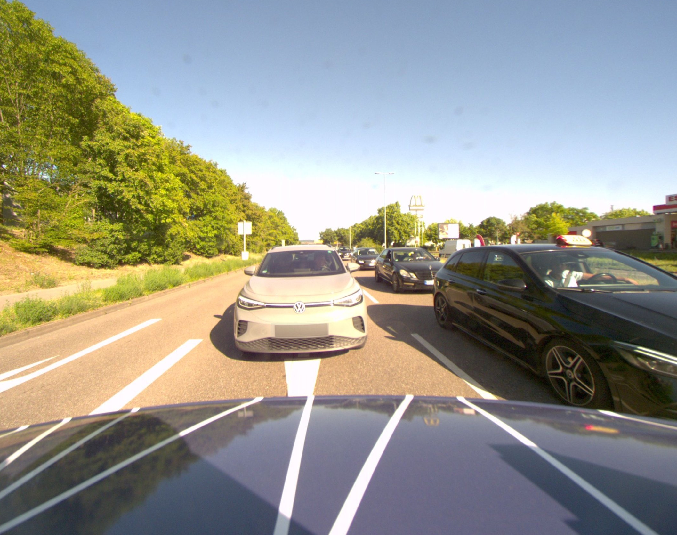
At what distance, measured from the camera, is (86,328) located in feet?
21.0

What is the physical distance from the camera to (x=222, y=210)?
28146 mm

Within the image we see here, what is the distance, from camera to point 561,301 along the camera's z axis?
13.9ft

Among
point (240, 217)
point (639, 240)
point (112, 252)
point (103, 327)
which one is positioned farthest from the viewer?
point (639, 240)

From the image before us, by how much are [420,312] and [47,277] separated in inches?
516

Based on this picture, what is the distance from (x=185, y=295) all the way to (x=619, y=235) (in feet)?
180

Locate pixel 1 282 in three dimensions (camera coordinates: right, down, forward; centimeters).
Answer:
(-1178, 53, 909)

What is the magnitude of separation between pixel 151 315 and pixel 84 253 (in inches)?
364

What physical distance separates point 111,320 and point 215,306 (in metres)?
2.62

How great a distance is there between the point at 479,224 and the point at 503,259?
71.0 meters

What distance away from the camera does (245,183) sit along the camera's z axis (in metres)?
43.8

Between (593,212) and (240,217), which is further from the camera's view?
(593,212)

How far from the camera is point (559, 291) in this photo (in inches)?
175

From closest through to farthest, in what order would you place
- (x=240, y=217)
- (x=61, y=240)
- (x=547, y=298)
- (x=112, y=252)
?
(x=547, y=298) → (x=61, y=240) → (x=112, y=252) → (x=240, y=217)

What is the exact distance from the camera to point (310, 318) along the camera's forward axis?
12.0ft

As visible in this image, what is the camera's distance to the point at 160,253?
59.9 ft

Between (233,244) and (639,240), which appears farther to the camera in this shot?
(639,240)

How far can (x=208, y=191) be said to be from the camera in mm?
28786

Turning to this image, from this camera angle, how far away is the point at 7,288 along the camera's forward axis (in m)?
8.74

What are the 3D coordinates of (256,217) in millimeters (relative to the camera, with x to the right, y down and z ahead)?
(-12698, -7655, 43002)

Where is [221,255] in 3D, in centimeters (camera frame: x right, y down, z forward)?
(-1468, -156, 3491)

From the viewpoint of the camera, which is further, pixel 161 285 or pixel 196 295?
pixel 196 295

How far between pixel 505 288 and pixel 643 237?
51.2 meters
